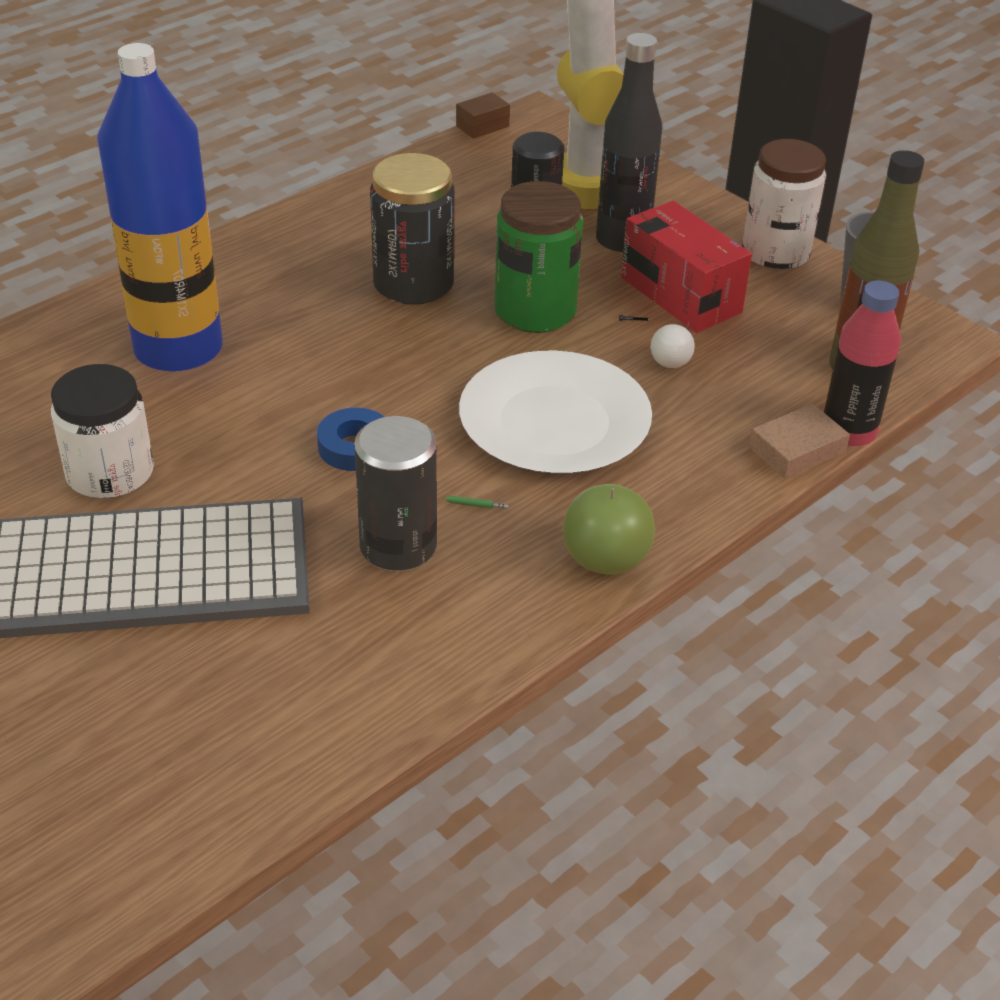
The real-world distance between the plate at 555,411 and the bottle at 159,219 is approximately 1.3 feet.
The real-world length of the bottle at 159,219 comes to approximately 1.0 feet.
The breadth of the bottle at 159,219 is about 0.3 feet.
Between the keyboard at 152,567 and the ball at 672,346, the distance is 1.8 feet.
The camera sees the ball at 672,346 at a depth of 4.8 feet.
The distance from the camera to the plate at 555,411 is 4.7 feet.
